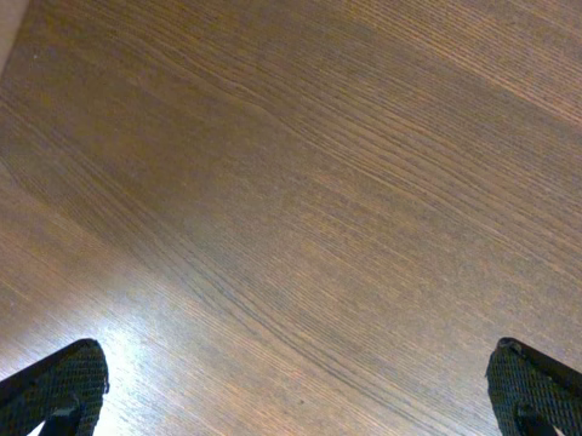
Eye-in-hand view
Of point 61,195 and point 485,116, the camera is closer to point 485,116.
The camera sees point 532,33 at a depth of 290 millimeters.
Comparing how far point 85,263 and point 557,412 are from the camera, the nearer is point 557,412.
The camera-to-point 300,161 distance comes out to 336 millimeters.
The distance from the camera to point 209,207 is 356 millimeters.
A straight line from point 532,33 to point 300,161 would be 203 millimeters long.
